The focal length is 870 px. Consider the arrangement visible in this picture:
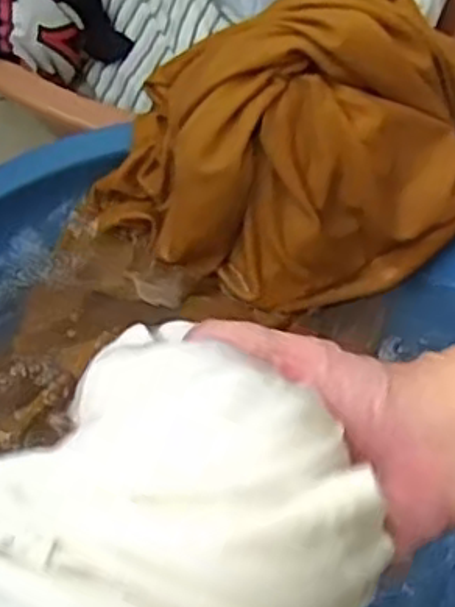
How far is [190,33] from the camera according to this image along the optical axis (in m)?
0.653

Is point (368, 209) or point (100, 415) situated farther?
point (368, 209)

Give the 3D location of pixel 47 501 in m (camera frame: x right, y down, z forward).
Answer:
(-0.051, 0.057, 0.242)

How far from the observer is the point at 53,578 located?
233 mm

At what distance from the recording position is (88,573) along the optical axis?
0.235 m

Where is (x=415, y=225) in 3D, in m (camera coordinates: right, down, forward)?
(0.114, -0.047, 0.557)

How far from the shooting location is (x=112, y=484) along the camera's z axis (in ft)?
0.794

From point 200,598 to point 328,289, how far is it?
1.136 feet

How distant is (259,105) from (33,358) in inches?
7.77

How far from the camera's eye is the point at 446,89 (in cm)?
56.4

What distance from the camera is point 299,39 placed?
20.09 inches

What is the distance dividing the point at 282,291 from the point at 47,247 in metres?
0.152

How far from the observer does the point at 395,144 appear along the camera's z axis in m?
0.541

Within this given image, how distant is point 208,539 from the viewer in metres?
0.238

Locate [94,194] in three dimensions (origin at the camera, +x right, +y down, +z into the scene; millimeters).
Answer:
(-86, -70, 559)

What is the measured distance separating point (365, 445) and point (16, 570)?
12.2 centimetres

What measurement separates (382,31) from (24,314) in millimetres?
269

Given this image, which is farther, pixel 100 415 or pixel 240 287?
pixel 240 287

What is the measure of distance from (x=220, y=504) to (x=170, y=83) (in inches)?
14.63

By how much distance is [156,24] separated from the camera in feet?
2.126
